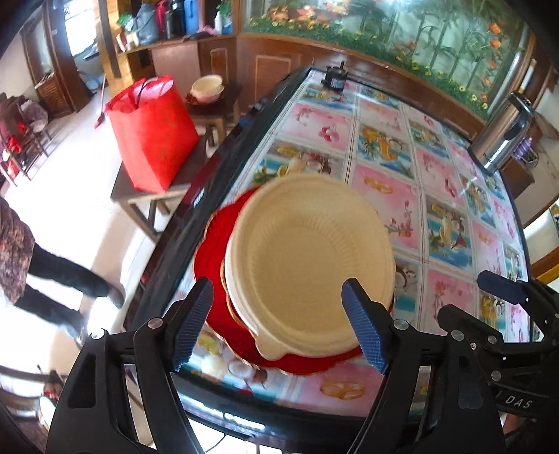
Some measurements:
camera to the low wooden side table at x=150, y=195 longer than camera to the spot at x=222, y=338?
Yes.
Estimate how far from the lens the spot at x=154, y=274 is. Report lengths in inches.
8.7 in.
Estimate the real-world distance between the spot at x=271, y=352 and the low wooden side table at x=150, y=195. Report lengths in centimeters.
Approximately 65.2 cm.
